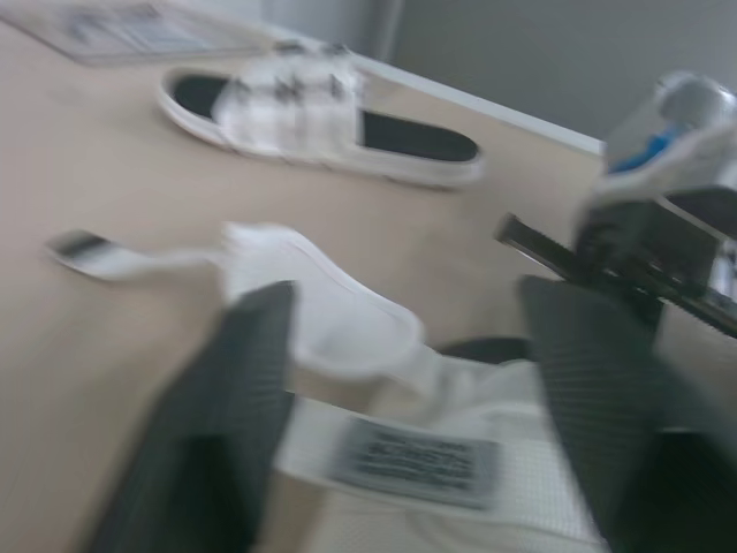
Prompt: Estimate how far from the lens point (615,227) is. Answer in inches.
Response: 8.0

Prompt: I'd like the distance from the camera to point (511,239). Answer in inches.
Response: 9.0

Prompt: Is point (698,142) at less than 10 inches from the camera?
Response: Yes.

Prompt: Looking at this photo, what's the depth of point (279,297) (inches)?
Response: 3.7

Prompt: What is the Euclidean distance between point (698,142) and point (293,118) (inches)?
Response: 9.9

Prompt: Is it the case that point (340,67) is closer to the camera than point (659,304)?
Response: No.

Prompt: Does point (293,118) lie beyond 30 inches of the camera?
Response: No.

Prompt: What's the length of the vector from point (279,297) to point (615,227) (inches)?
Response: 6.7

